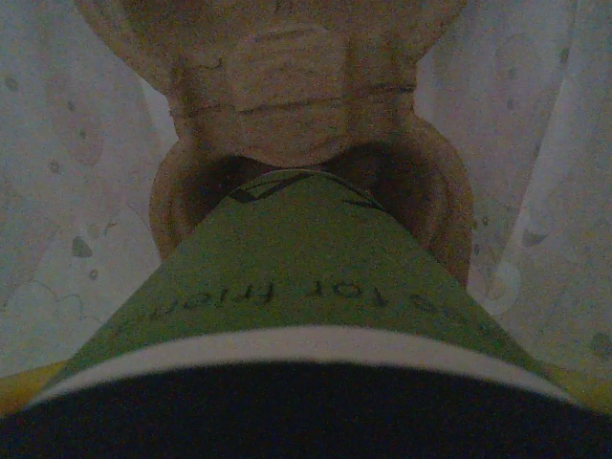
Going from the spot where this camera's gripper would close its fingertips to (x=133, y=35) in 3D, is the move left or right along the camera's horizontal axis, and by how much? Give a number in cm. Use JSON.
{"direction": "left", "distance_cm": 4.9}

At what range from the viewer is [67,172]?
16.3 centimetres

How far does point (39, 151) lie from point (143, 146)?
0.144ft

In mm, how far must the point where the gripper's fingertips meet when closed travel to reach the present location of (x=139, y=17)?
106

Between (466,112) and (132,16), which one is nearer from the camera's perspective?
(132,16)

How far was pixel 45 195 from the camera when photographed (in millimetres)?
159

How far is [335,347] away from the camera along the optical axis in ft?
0.152

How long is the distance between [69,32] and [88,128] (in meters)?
0.036

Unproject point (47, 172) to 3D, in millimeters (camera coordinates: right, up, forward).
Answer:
(-110, 24, 159)

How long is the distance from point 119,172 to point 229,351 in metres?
0.142

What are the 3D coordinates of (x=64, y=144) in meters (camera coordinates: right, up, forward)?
(-0.101, 0.036, 0.157)

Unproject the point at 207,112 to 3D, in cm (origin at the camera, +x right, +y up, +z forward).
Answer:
(-3.0, 3.6, 11.6)

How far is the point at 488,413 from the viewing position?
0.043 m

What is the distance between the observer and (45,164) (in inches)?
6.22

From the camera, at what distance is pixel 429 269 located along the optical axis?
0.072m

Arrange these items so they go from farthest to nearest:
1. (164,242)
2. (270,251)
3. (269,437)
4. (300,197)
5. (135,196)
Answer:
(135,196) > (164,242) > (300,197) > (270,251) > (269,437)

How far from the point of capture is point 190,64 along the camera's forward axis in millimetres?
111

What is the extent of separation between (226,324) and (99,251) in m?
0.148

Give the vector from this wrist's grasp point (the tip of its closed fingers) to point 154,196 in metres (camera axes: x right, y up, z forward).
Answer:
(-0.052, 0.045, 0.033)

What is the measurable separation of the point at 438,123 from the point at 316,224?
3.83 inches

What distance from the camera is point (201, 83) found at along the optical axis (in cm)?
11.2

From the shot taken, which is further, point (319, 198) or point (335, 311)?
point (319, 198)

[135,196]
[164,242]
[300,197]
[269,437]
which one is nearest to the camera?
[269,437]

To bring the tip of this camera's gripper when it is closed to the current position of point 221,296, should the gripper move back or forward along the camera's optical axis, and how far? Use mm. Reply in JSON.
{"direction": "back", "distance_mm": 38}

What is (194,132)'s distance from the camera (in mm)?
118

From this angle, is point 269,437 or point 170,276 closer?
point 269,437
